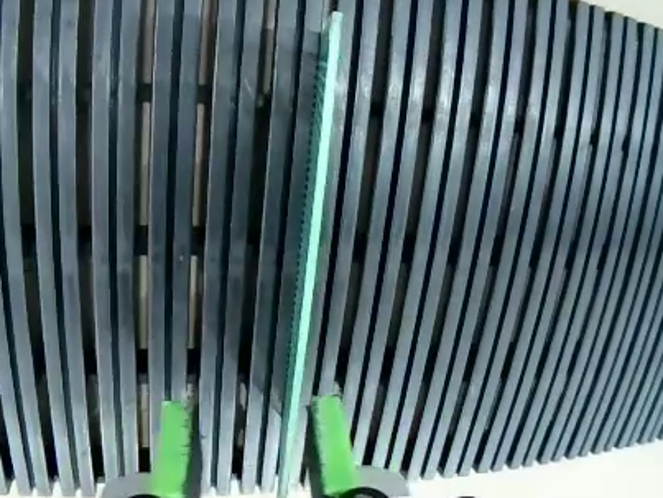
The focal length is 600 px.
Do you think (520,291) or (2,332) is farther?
(520,291)

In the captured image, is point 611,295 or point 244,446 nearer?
point 244,446

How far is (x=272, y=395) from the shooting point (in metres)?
0.183

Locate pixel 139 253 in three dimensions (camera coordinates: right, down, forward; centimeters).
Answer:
(-5.3, 0.1, 16.0)

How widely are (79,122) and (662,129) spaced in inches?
7.66

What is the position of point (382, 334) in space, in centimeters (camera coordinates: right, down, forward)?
(1.6, 2.7, 18.7)

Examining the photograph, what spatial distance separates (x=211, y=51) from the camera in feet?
0.483

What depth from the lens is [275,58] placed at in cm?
14.9

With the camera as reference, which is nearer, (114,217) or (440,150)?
(114,217)

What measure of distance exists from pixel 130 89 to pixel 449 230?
10.2cm

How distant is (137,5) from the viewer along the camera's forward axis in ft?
0.445

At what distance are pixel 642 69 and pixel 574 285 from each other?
0.264ft

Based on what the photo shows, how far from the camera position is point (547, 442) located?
0.750 ft

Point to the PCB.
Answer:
(308, 247)

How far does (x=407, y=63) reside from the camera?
166 millimetres

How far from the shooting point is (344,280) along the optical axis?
177mm

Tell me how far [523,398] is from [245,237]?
0.125m

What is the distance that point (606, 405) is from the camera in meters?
0.230
